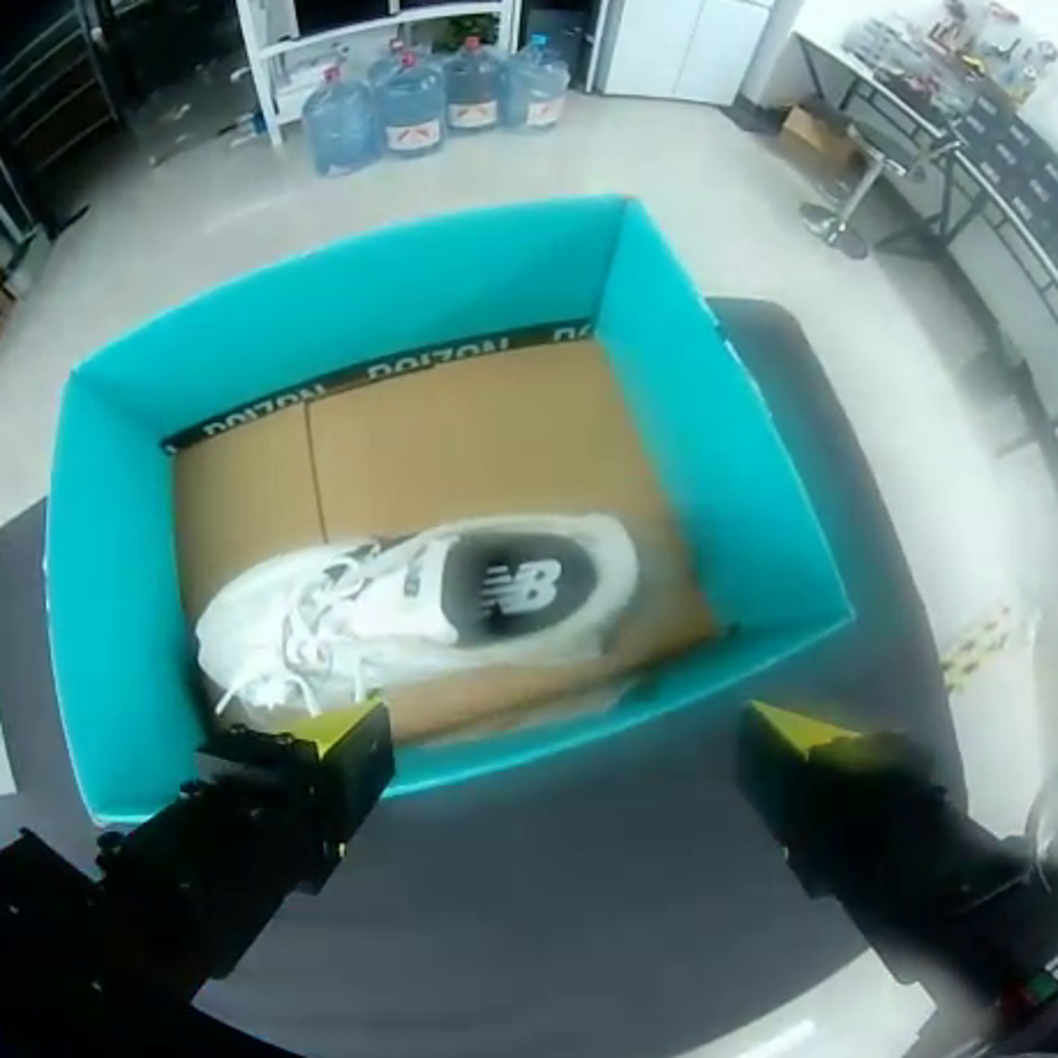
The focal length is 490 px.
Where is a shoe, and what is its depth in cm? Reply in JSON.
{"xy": [317, 629], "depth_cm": 23.4}
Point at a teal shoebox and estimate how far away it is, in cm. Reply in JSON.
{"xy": [368, 301], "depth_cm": 28.0}
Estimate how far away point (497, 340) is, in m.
0.370
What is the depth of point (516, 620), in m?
0.290
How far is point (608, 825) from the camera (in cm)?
30.3
